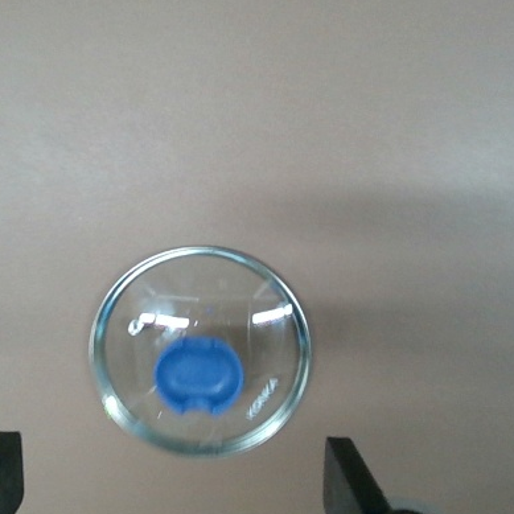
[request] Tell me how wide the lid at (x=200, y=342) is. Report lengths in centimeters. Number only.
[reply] 17.3
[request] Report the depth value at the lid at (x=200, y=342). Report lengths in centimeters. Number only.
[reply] 35.6
